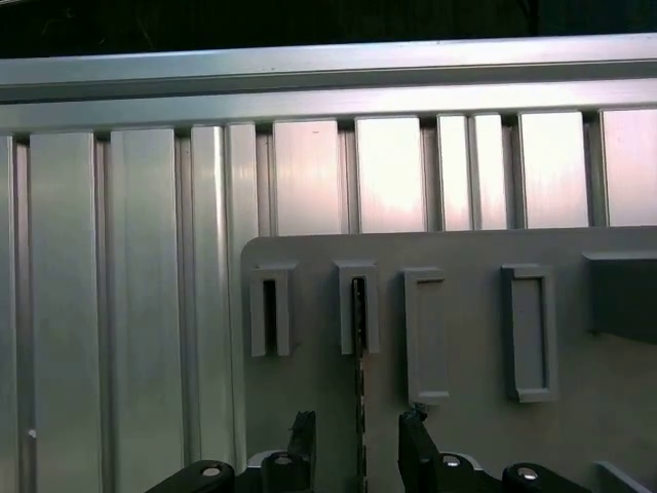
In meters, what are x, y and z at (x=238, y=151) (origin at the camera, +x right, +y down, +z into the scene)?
(-0.042, -0.048, 0.195)

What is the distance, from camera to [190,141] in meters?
0.199

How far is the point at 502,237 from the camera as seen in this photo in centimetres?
18.7

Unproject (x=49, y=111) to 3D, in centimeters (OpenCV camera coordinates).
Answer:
(-13.4, -6.8, 19.5)

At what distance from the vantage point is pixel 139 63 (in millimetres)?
195

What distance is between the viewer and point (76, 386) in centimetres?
19.1

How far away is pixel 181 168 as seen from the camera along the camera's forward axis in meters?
0.198

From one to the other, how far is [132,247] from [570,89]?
224mm

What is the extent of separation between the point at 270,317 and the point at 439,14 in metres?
1.097

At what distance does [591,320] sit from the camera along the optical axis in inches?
7.34

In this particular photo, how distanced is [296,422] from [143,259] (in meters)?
0.110

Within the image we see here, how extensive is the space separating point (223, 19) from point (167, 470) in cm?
107.9

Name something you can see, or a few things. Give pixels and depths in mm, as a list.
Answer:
- grey fixture plate [472,329]: 185 mm

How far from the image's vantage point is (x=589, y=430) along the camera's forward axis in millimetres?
185

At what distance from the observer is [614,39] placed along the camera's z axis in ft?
0.639
